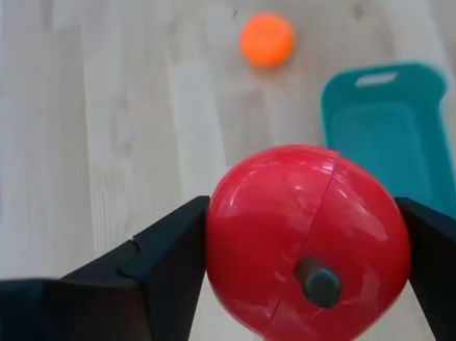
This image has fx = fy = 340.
Q: Should the TCP slide left or right to align with the teal tupperware at [380, 100]?
A: right
Q: Suppose you drive the end effector forward by 4 inches. Would you still come up short of the teal tupperware at [380, 100]? True or false?
A: True.
Q: Is the fingertip distance to the red toy fruit at [308, 240] shorter than 2 inches? True or false?
A: True.
